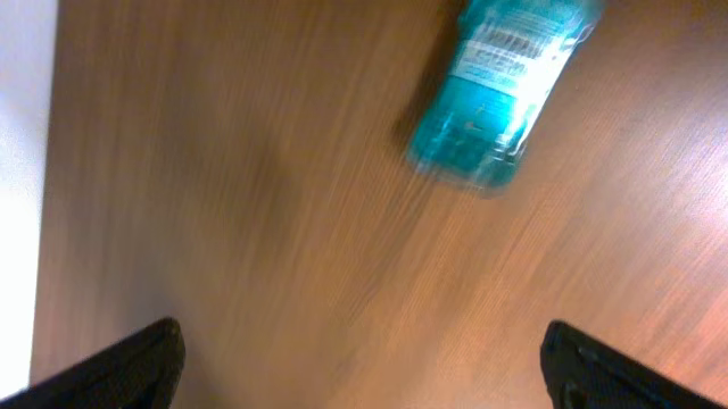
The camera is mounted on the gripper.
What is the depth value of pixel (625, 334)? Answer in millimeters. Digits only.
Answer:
279
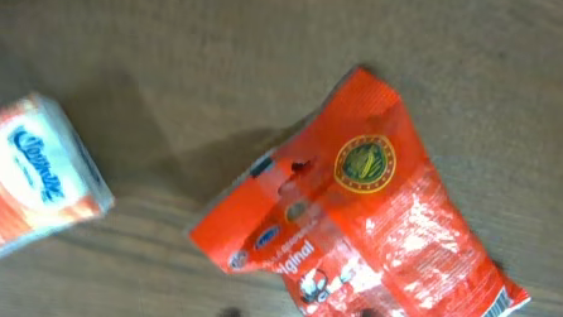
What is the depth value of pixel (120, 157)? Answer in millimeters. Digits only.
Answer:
195
